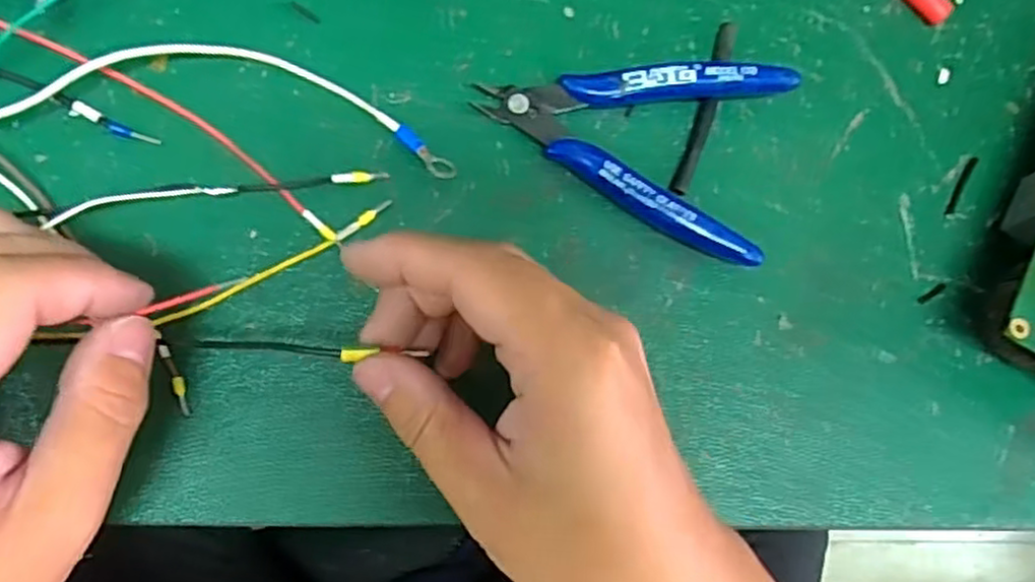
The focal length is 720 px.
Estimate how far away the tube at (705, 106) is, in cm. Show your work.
Edges: (732, 22), (678, 195)
Real span ≈ 7.3 cm
Span in the image = √((732 − 678)² + (195 − 22)²) = 181 px
Depth = focal length × real span / span in the image = 720 × 7.3 / 181 = 29.0 cm
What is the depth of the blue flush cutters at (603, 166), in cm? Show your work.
Edges: (474, 85), (762, 260)
Real span ≈ 13.0 cm
Span in the image = √((762 − 474)² + (260 − 85)²) = 337 px
Depth = focal length × real span / span in the image = 720 × 13.0 / 337 = 27.8 cm
